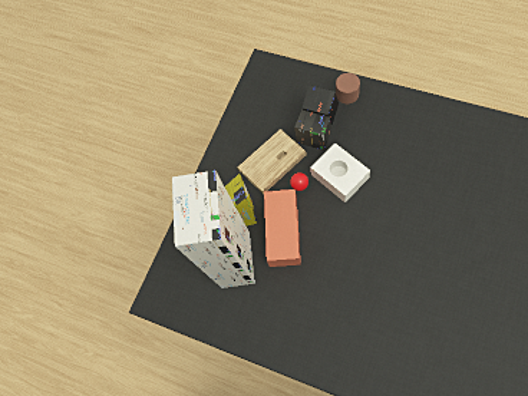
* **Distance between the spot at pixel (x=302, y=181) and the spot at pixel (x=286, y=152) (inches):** 2.8
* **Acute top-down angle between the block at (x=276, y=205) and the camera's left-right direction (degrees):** 88
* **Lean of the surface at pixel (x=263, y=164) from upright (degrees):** 90
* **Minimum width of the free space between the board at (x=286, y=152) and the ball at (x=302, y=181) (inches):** 0.8
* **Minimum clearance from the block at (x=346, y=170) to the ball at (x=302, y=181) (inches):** 0.5
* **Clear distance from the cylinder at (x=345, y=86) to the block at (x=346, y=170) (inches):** 4.0
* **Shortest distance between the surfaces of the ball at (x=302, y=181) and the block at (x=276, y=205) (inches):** 0.4
